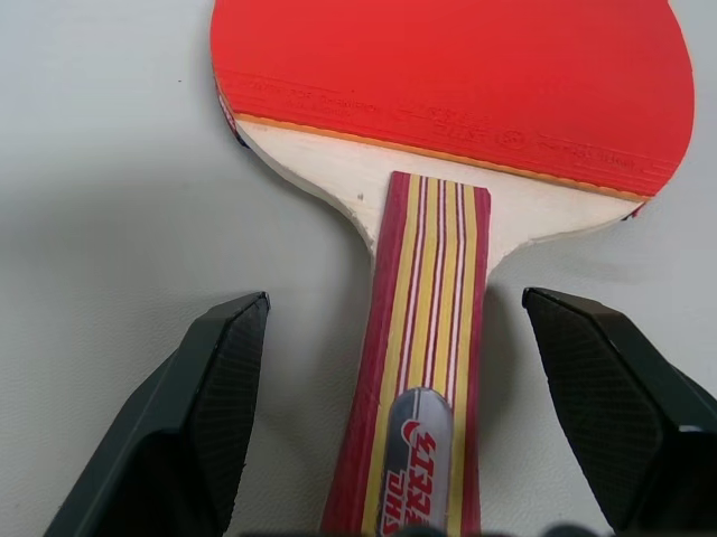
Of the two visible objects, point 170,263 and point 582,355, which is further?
point 170,263

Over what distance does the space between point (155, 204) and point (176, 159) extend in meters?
0.015

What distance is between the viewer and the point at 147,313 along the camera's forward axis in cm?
10.3

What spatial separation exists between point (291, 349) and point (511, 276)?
6.3 cm

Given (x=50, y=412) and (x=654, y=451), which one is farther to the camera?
(x=50, y=412)

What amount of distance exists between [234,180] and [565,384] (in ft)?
0.307

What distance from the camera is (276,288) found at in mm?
110

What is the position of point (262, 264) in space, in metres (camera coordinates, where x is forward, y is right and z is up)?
(0.112, -0.023, 0.001)

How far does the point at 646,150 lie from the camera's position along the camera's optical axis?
0.123 metres

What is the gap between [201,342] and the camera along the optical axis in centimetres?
7.1

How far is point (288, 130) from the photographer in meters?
0.114

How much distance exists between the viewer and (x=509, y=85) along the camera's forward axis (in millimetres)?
115

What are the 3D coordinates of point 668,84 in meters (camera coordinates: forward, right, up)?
(0.132, 0.096, 0.056)

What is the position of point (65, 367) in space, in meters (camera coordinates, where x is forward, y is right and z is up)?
(0.097, -0.063, -0.022)

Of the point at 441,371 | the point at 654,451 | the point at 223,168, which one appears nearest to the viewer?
the point at 654,451

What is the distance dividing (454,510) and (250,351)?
0.046 meters

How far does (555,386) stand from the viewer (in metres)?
0.086

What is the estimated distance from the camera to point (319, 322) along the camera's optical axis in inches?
4.24

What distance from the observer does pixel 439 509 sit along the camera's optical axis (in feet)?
0.238

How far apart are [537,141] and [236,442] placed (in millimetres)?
105

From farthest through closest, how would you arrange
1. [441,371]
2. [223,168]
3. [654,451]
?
[223,168] → [441,371] → [654,451]

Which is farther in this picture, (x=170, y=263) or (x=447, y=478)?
(x=170, y=263)

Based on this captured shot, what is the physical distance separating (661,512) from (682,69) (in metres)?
0.134
